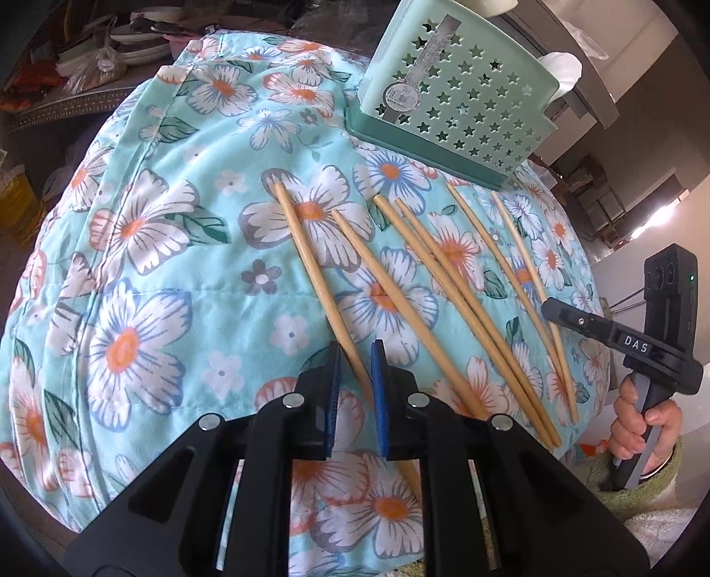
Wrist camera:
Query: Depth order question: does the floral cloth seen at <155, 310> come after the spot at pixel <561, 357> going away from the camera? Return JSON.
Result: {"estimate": false}
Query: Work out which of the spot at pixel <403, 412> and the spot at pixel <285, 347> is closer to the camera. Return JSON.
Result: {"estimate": "spot at pixel <403, 412>"}
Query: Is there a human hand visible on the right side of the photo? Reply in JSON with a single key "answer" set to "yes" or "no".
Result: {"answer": "yes"}
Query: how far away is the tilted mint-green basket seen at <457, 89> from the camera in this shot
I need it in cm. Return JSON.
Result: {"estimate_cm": 15.9}
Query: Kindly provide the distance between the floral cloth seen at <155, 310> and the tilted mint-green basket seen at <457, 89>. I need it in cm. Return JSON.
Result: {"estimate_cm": 23.6}
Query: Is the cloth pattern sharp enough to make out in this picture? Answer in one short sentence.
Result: Yes, the cloth's pattern is clear and easy to make out.
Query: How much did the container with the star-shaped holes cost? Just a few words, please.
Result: Can't tell from the photo.
